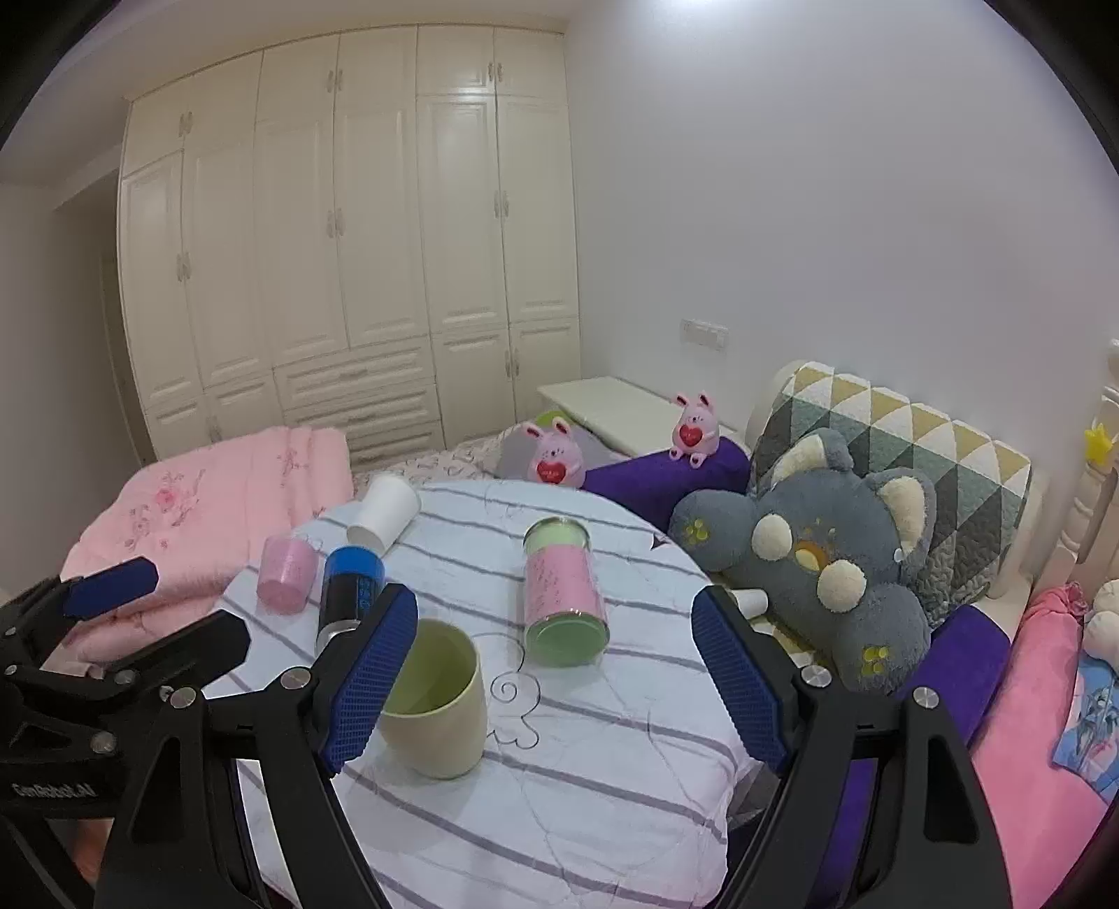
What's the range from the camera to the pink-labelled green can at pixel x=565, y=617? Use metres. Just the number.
0.310

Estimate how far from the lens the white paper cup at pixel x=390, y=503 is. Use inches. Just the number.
18.9

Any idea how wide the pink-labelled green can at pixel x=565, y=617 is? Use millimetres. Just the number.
59

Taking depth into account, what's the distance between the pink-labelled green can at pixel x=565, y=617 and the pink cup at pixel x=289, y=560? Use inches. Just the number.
11.6

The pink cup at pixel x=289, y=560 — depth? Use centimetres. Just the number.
38.5

